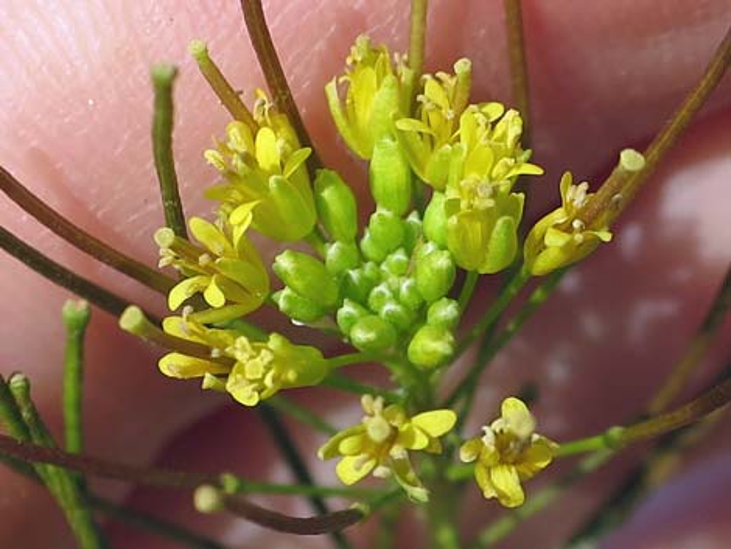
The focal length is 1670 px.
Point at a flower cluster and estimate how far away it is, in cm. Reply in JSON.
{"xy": [370, 262], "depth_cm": 5.2}
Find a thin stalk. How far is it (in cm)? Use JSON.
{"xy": [167, 148], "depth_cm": 4.9}
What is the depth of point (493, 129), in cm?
5.2
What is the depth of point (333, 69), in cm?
5.8
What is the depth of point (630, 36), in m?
0.060
